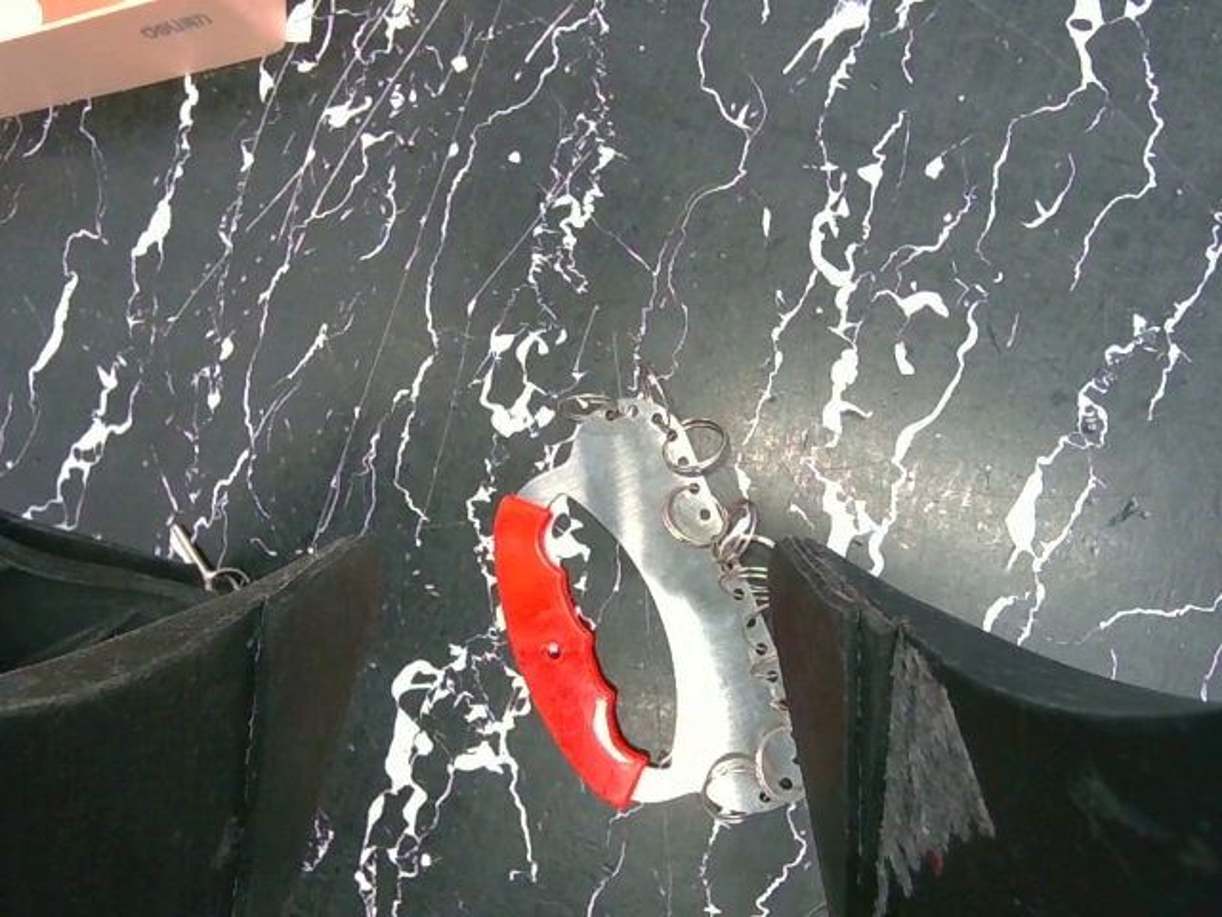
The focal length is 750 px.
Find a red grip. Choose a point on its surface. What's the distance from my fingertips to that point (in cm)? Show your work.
Where the fingertips would meet: pixel (571, 550), depth ~ 14.9 cm
Red grip: pixel (548, 639), depth ~ 27.3 cm
Forward = object depth - fingertip depth = 27.3 - 14.9 = 12.4 cm
Right of the fingertips ~ -1.5 cm
Down from the fingertips ~ 4.6 cm
Straight-line distance = sqrt(forward**2 + right**2 + down**2) = sqrt(12.4**2 + (-1.5)**2 + 4.6**2) = 13.3 cm
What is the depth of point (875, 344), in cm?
25.9
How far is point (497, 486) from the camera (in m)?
0.286
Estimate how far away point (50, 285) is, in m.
0.341
